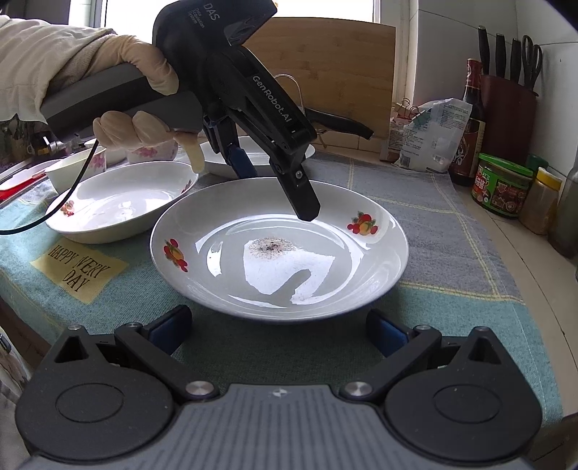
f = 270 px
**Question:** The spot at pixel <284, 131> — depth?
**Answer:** It's about 0.133 m away.

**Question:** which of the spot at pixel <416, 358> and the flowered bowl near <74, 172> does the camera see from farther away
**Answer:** It would be the flowered bowl near <74, 172>.

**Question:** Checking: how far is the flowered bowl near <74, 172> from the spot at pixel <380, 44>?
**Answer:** Estimated: 0.563 m.

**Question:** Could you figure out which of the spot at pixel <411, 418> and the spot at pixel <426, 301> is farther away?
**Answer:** The spot at pixel <426, 301>, it's more distant.

